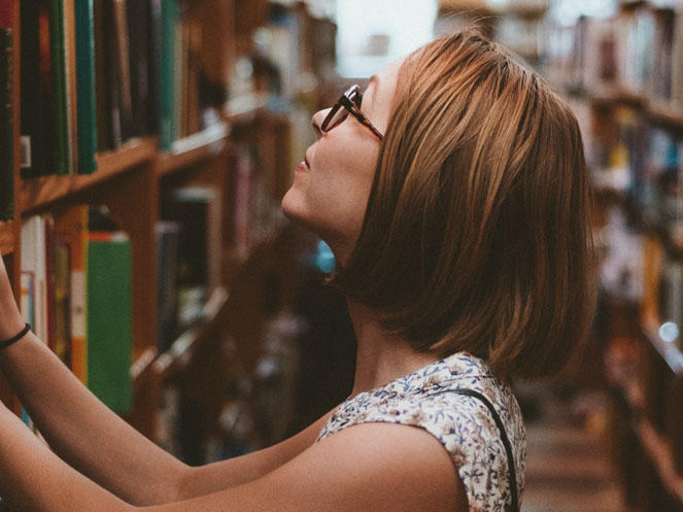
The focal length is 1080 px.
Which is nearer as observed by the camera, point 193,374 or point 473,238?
point 473,238

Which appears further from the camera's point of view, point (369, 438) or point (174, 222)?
point (174, 222)

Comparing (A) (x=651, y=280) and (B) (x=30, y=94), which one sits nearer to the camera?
(B) (x=30, y=94)

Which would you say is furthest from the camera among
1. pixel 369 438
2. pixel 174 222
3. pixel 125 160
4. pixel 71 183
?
pixel 174 222

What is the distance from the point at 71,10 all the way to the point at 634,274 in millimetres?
3854

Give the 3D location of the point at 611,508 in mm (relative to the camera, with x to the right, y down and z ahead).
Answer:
(1134, 1061, 4541)

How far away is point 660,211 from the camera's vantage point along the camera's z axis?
4050 millimetres

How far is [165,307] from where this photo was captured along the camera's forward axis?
7.55 feet

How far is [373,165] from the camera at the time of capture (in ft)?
3.69

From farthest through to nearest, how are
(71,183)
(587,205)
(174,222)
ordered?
1. (174,222)
2. (71,183)
3. (587,205)

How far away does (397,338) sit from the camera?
3.77ft

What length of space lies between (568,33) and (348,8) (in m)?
2.46

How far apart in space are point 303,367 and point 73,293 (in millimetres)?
3018

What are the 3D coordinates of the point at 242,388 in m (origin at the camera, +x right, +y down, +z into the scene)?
(-0.34, 0.46, 3.75)

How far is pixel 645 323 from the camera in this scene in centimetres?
434

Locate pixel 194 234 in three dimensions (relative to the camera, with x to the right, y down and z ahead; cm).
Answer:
(-38, -6, 276)

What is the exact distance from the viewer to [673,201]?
3.83 metres

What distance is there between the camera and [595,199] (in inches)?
236

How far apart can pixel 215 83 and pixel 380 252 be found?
1.92 meters

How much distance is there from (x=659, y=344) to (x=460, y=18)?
8.84 feet

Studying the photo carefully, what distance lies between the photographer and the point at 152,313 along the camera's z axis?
6.73 feet

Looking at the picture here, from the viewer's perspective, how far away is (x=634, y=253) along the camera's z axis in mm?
4839

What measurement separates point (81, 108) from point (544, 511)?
3.51 metres
